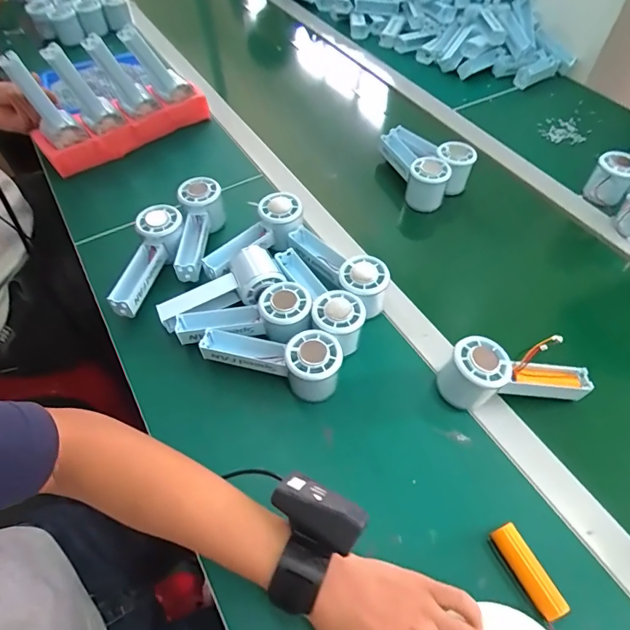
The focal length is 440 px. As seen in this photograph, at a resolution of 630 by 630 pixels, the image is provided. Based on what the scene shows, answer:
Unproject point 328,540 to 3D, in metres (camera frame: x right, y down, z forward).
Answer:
(0.010, 0.163, 0.318)

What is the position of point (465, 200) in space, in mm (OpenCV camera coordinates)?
(412, -313, 1204)

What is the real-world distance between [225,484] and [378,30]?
3.606 feet

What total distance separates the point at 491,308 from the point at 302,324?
1101mm

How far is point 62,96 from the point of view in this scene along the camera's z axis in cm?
81.1

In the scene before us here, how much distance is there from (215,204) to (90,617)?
0.482 metres

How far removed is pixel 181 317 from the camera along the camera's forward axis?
0.503m

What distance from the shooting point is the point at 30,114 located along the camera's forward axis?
0.689 metres

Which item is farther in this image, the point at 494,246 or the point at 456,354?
the point at 494,246

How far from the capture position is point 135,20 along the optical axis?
101.7 cm

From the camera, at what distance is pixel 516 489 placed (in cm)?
41.8

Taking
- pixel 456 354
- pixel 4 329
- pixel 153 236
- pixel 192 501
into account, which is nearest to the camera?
pixel 192 501

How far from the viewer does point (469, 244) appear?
1319mm

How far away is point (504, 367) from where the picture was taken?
43.6 centimetres

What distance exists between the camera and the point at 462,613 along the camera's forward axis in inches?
12.81

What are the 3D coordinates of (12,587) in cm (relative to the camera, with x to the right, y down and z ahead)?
(-26.7, 24.1, 38.9)

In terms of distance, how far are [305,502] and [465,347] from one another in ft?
0.734

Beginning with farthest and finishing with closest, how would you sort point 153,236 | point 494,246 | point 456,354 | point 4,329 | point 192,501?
point 494,246
point 4,329
point 153,236
point 456,354
point 192,501

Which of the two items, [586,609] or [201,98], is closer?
[586,609]

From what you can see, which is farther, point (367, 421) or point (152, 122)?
point (152, 122)

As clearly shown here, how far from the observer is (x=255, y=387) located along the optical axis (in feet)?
1.605

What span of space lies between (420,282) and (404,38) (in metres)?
0.703

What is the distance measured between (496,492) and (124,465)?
0.332 m
